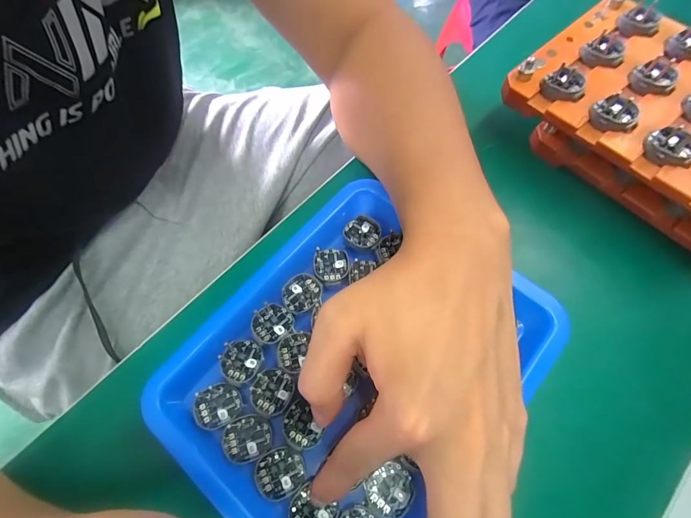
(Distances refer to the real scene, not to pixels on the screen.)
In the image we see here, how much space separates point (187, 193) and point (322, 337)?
0.314 metres

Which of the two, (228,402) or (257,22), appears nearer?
(228,402)

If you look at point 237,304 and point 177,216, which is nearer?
point 237,304

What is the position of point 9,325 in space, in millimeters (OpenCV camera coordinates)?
(-311, 62, 318)

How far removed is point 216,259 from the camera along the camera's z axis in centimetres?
38.6

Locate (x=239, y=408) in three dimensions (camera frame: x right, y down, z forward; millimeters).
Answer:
(-65, 90, 214)

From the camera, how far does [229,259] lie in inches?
15.18

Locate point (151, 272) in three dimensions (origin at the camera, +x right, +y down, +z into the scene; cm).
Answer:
(-20.2, 1.4, 36.3)

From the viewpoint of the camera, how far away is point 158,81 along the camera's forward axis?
31.4 centimetres

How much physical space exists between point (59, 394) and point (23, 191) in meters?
0.202

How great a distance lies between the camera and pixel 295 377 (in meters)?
0.221

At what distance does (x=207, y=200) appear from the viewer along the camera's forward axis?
1.340 ft

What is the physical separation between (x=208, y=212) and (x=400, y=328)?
316mm

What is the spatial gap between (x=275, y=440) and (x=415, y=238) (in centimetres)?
14.0

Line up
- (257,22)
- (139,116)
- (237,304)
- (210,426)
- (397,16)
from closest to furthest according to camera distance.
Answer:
(210,426)
(237,304)
(397,16)
(139,116)
(257,22)

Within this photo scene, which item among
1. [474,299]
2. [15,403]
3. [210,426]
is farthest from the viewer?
[15,403]

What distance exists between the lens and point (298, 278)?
0.814 feet

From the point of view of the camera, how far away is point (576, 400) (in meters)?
0.247

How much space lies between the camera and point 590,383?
0.829ft

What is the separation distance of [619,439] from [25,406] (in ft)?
1.733

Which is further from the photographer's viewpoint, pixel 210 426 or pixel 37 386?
pixel 37 386

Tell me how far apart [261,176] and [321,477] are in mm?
320

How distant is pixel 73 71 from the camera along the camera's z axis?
204 millimetres
